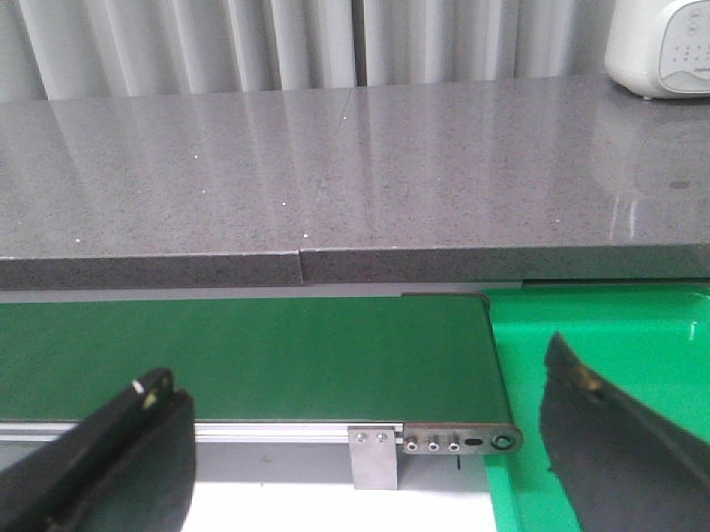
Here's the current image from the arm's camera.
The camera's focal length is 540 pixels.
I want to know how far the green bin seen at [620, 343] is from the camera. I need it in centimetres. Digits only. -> 53.4
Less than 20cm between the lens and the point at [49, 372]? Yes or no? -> No
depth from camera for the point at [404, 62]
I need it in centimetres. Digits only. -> 106.3
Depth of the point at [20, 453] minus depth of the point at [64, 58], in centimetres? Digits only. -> -63.4
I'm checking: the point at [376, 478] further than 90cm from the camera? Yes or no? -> No
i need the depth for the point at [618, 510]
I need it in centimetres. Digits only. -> 8.7
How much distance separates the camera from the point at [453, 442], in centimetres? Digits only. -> 38.0
